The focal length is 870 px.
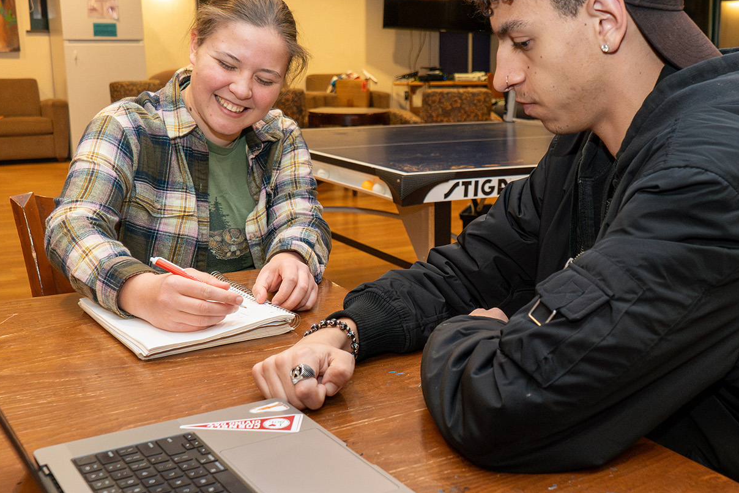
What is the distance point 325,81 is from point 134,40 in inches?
91.7

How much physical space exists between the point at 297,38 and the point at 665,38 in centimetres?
95

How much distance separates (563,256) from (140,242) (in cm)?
86

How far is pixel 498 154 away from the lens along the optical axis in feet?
10.1

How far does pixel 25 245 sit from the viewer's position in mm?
1661

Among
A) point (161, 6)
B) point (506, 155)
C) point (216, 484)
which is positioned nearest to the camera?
point (216, 484)

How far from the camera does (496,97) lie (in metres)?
6.79

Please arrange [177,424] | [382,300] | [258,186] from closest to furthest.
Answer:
[177,424] < [382,300] < [258,186]

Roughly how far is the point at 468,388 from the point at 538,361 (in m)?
0.08

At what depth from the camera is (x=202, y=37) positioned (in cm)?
169

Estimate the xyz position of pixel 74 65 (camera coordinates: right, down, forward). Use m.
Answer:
(-2.90, -1.79, 8.90)

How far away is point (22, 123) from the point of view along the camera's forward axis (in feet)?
29.0

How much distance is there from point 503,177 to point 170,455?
2.03 metres

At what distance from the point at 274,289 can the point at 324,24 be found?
31.6 feet

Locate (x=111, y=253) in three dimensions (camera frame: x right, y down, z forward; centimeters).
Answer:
(-38, 1, 133)

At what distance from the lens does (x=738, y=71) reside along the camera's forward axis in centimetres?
95

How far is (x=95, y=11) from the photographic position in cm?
885

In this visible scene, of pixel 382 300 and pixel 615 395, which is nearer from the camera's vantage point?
pixel 615 395

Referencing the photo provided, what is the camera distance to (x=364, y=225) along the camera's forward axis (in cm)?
592

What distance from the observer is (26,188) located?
7.14 metres

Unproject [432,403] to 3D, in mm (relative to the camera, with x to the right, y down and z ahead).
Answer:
(63, 155, 856)

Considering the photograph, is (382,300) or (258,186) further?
(258,186)
